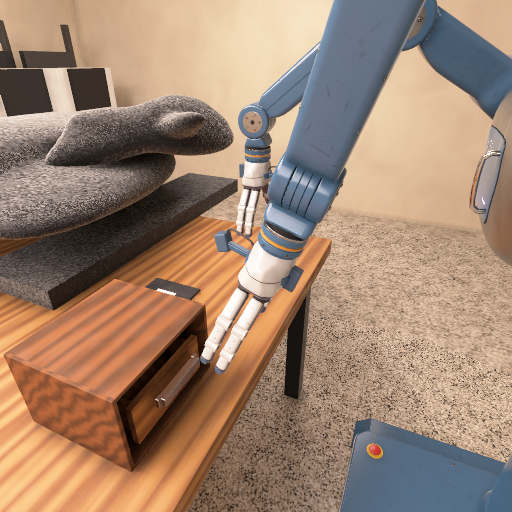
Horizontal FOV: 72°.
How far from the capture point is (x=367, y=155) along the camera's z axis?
3.164 meters

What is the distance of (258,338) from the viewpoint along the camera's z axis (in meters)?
0.814

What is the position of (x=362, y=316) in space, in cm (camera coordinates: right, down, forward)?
(61.9, 35.2, 206.1)

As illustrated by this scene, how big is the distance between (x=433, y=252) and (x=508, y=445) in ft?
5.357

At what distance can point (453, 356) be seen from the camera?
1.781 meters

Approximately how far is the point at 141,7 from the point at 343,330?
3530 millimetres

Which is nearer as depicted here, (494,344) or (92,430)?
(92,430)

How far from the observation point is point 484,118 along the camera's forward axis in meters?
2.703

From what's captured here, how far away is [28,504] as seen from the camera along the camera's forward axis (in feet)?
1.668

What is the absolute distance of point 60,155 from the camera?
102.7 cm

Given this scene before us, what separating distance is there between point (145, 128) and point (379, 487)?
51.00 inches

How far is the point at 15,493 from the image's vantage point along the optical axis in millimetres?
521

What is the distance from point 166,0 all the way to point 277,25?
1130 mm

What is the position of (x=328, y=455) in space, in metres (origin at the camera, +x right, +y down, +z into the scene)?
(0.272, 0.750, 1.332)

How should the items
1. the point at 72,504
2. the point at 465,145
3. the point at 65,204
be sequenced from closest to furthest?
the point at 72,504 → the point at 65,204 → the point at 465,145

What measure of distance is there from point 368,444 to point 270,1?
128.95 inches

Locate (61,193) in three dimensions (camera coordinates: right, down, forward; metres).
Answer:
(-0.489, -0.157, 0.890)

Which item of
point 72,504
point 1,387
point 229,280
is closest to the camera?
point 72,504

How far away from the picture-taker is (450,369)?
5.596 ft

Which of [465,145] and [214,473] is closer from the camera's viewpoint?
[214,473]

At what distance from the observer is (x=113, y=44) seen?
370.3 centimetres

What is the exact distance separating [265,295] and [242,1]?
3419 mm

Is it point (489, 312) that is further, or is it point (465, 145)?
point (465, 145)
